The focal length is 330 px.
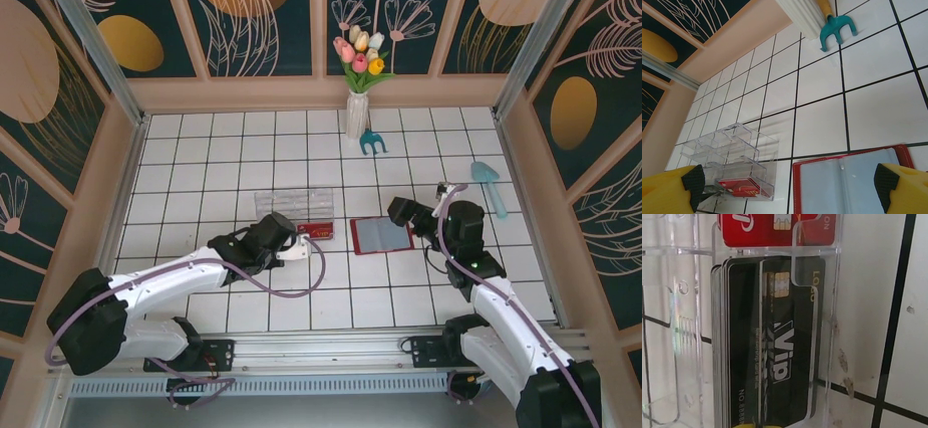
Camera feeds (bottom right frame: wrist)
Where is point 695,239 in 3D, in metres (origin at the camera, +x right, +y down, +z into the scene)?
(-0.059, -0.054, 0.215)

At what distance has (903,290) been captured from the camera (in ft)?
0.48

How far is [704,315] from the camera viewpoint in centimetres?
22.6

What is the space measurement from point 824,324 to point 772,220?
0.195ft

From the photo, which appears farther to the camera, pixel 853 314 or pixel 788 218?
pixel 853 314

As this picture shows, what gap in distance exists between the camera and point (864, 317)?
160 mm

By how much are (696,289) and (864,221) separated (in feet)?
0.40

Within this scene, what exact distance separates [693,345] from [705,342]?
0.60 inches

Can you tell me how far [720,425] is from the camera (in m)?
0.15

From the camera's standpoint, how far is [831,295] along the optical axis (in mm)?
166

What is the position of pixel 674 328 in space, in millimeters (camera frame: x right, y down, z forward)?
(-85, 5, 249)

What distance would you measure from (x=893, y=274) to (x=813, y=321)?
0.138 feet

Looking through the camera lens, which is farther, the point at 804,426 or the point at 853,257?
the point at 804,426

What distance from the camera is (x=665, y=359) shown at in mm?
265

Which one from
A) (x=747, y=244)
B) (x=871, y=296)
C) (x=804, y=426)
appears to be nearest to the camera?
(x=747, y=244)

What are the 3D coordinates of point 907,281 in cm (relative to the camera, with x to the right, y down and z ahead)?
(5.1, -1.7, 14.6)

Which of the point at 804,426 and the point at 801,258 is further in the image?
the point at 804,426

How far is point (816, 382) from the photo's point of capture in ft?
0.59

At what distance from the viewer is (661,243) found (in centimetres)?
23.7

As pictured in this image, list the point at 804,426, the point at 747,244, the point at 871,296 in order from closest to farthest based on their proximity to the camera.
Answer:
the point at 747,244 → the point at 871,296 → the point at 804,426

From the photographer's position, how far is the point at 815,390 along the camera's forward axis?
180mm

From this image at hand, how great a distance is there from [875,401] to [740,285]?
0.287 ft

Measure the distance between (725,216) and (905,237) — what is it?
0.07 meters
